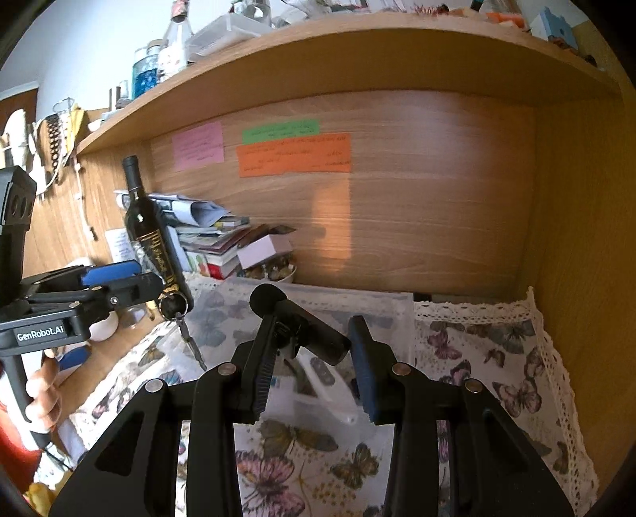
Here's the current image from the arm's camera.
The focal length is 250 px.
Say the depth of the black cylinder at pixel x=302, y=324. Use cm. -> 11.7 cm.
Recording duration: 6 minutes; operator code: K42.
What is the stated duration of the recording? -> The stated duration of the recording is 6 minutes.
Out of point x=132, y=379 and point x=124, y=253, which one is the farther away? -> Point x=124, y=253.
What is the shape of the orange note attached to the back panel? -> The orange note is rectangular.
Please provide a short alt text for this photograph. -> A black robotic gripper reaches towards a cluttered wooden shelf unit with a patterned cloth, paper notes and a dark bottle.
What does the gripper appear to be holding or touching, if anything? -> A black rod-like object
